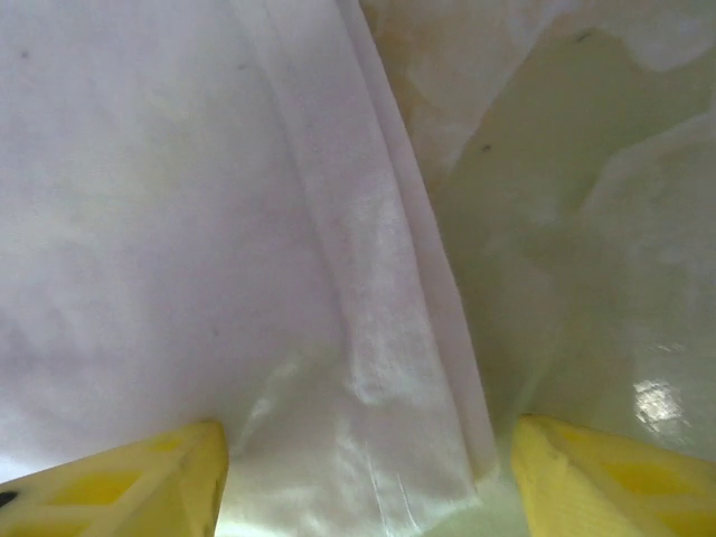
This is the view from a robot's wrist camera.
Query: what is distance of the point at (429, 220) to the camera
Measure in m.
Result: About 0.090 meters from the camera.
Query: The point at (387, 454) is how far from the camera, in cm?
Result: Estimated at 10.1 centimeters.
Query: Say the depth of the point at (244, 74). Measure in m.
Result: I'd say 0.094 meters.
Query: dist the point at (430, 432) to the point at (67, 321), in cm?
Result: The distance is about 9.6 centimeters.
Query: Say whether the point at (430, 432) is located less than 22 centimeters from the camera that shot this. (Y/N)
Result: Y
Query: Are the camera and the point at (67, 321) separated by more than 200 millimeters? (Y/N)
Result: N
